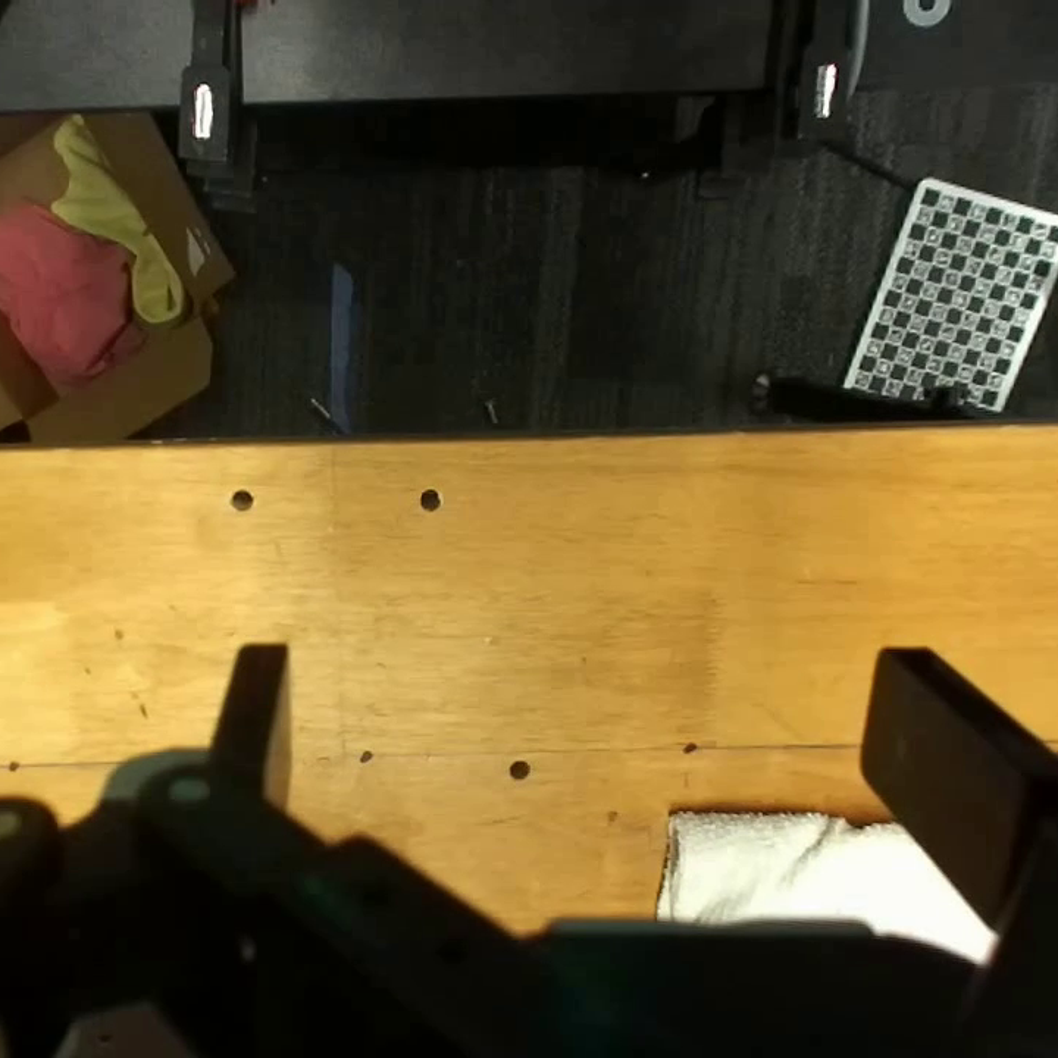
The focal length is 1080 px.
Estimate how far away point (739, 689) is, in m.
0.481
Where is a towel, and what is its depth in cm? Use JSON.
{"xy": [757, 860], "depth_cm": 48.8}
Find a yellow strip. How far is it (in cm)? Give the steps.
Location: (110, 207)
Edge pixels: (51, 139), (163, 324)
Apparent size = sqrt((163 - 51)^2 + (324 - 139)^2) = 216 px
True size: about 21.4 cm
Distance = focal length * true size / apparent size = 1080 * 21.4 / 216 = 107.0 cm
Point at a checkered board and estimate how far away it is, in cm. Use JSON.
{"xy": [963, 300], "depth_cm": 126.9}
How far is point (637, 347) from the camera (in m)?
1.287
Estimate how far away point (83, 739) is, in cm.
48.4
